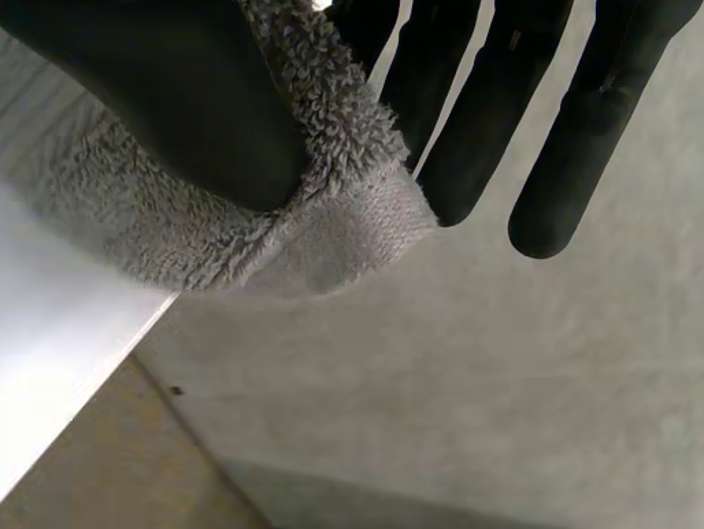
nearer of the point at (492,274) and the point at (475,45):
the point at (475,45)
the point at (222,488) observed depth:
130.4 centimetres
nearest pick (the point at (656,418), the point at (560,196)):
the point at (560,196)
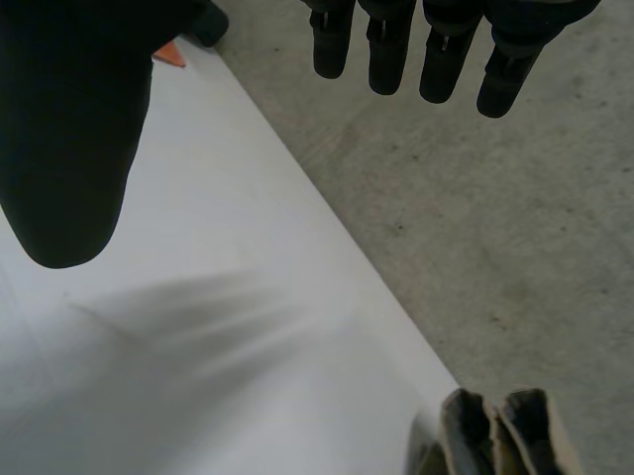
nearer of the point at (483,460) and the point at (396,357):
the point at (483,460)
the point at (581,95) observed depth:
54.4 centimetres
nearest pick (the point at (442,267), the point at (182,187)):
the point at (182,187)
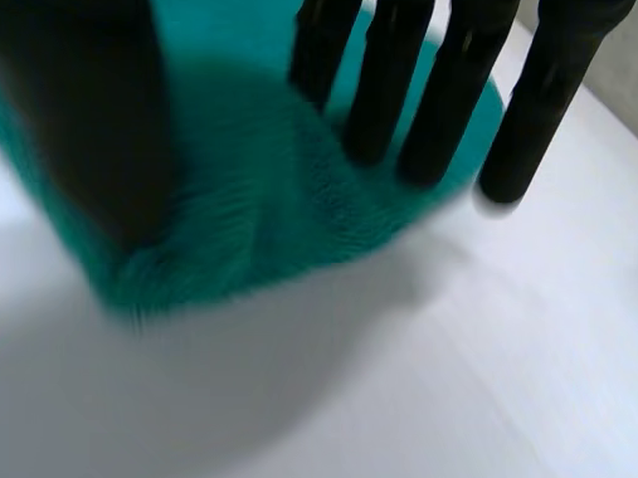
nearer of the point at (350,464) and the point at (487,391):
the point at (350,464)
the point at (337,318) observed depth:
16.0 centimetres
nearest pick (the point at (502,269), the point at (457,437)):
the point at (457,437)
